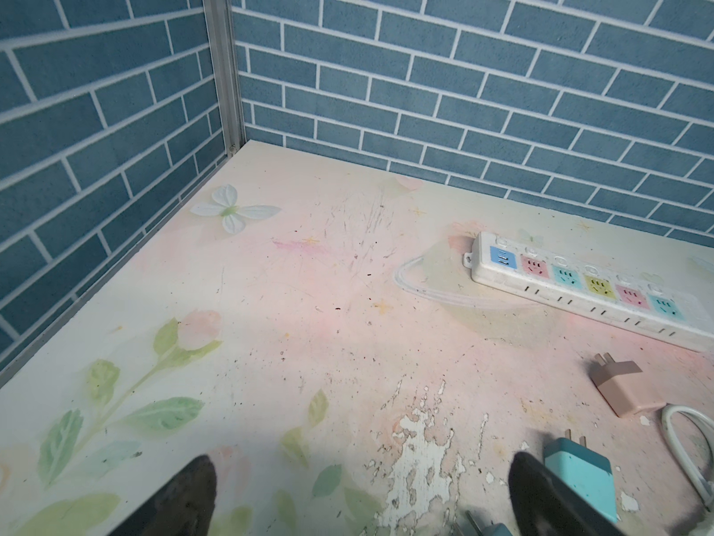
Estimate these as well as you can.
Which is nearer to us in this shot, the spot at (x=709, y=385) or the spot at (x=316, y=443)?
the spot at (x=316, y=443)

Under 10 centimeters from the camera, the spot at (x=34, y=300)? (yes/no)
no

How far into the scene is the spot at (x=601, y=172), counting from the camera?
56.4 centimeters

The spot at (x=601, y=172) to the spot at (x=693, y=407), how far?
41.0 centimeters

Could you tell me how far apart the spot at (x=316, y=443) and the spot at (x=34, y=300) really are?
31.5 centimeters

Is the distance from the camera to the spot at (x=642, y=65) smaller than the distance from the camera to the spot at (x=43, y=123)? (yes/no)
no

Between the spot at (x=43, y=123) and the spot at (x=642, y=65), how far is it?
75.9 centimeters

I want to know how far the spot at (x=693, y=407) is from the camera.
30.6 centimeters

